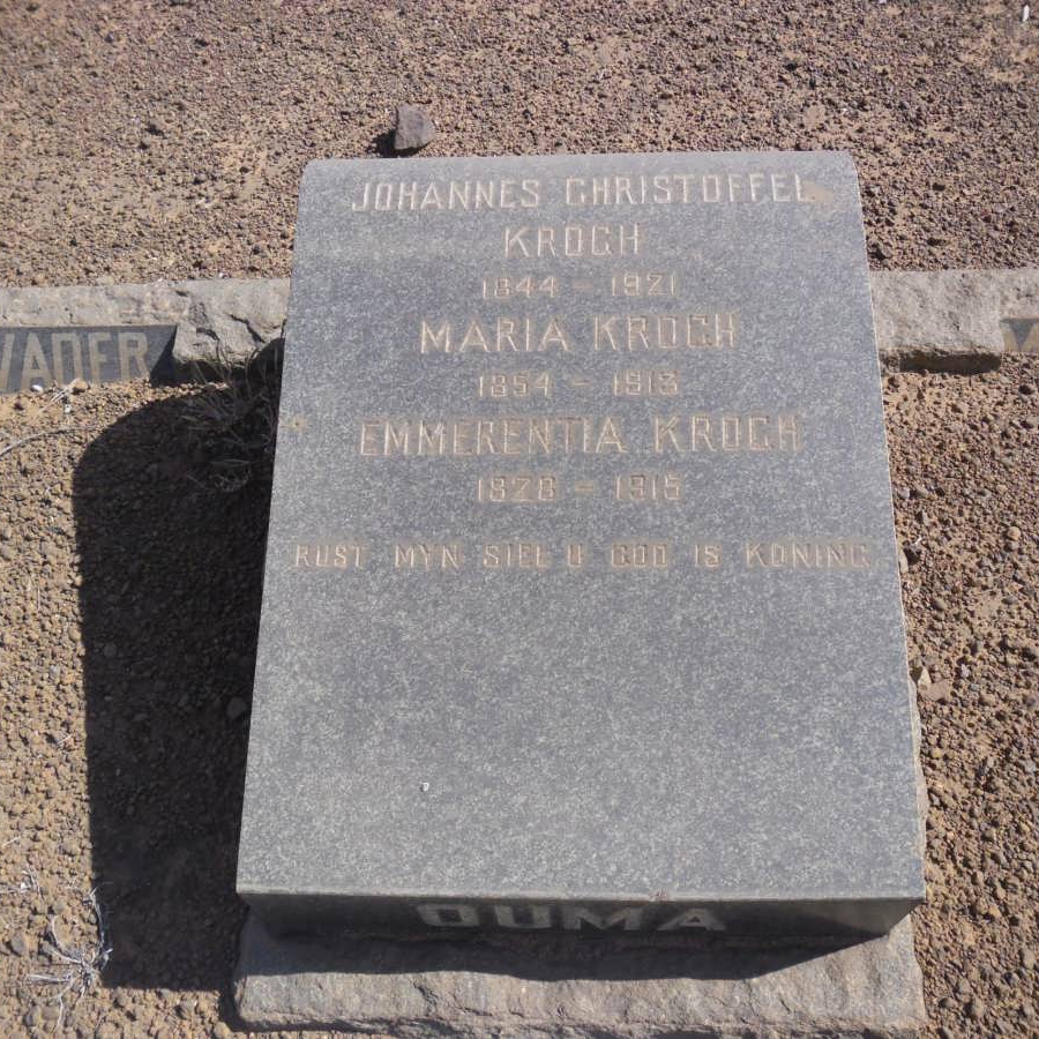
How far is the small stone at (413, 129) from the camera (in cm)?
218.0
